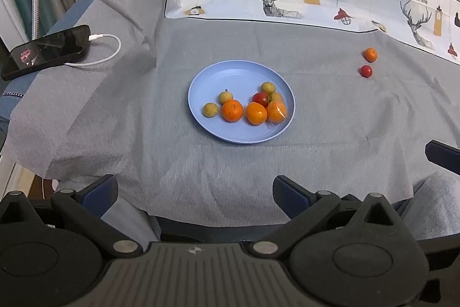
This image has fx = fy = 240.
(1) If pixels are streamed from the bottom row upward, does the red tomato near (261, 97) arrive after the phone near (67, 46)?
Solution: no
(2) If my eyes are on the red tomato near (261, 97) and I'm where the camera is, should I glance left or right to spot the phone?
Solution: left
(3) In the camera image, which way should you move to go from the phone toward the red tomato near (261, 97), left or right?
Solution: right
